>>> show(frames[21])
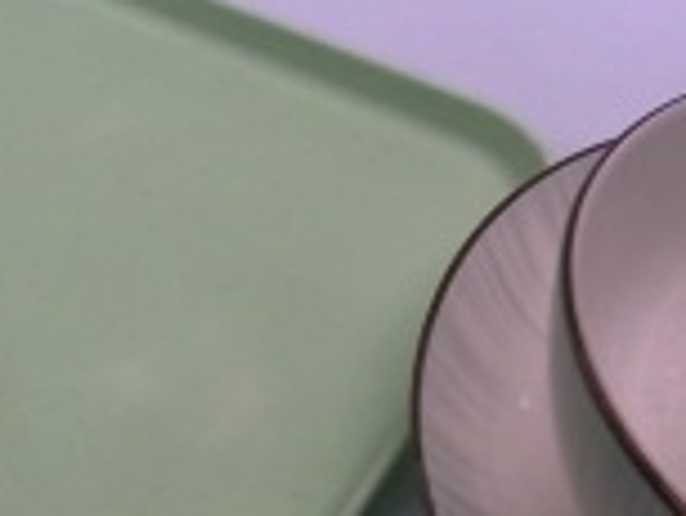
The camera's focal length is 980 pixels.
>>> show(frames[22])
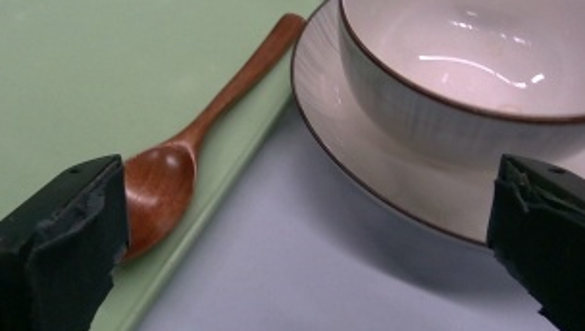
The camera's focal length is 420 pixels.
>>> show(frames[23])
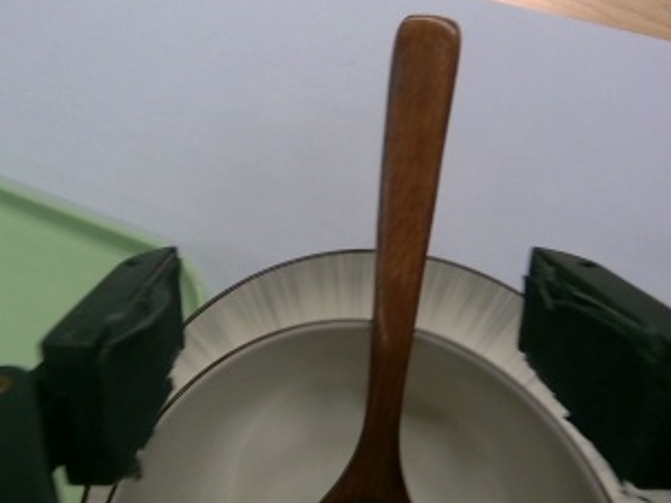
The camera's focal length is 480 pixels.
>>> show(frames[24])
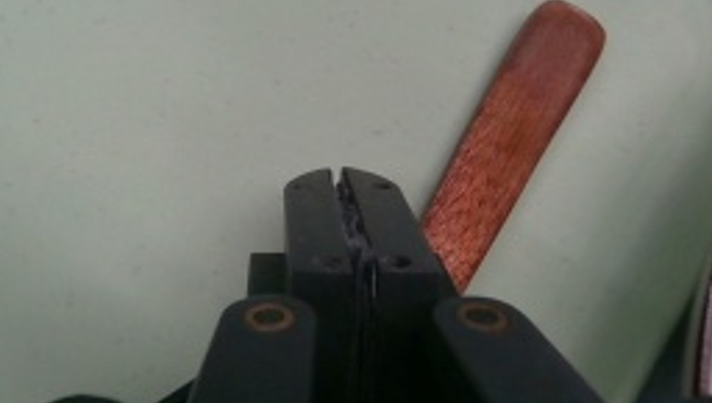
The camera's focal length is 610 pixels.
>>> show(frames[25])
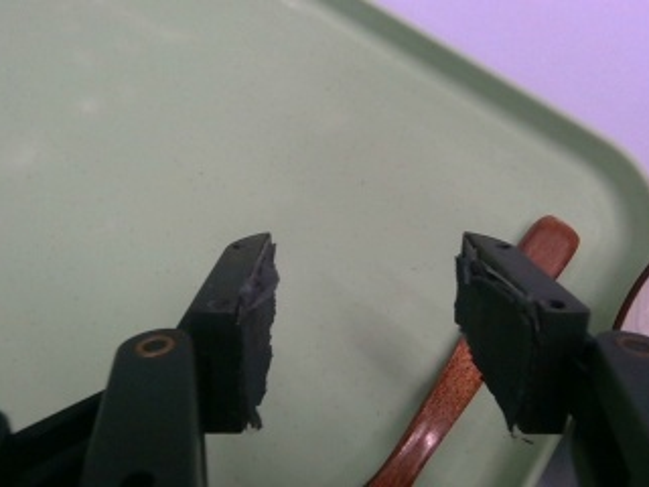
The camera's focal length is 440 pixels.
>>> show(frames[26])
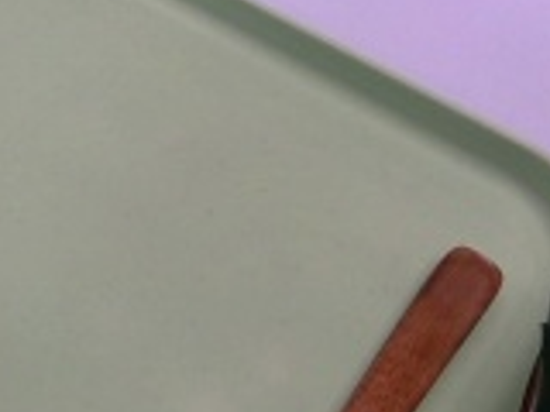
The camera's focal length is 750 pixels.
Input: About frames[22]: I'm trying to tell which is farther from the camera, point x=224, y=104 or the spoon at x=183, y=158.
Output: point x=224, y=104
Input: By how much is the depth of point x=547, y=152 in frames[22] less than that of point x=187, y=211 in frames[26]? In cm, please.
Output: 6.6 centimeters
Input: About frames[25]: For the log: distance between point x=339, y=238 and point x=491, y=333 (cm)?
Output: about 8.0 centimeters
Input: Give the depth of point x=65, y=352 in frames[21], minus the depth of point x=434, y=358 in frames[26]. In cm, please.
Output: 3.6 centimeters
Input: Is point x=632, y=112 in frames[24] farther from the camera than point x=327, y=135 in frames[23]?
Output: no
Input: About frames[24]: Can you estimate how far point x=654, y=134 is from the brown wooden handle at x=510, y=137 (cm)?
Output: about 3.1 centimeters
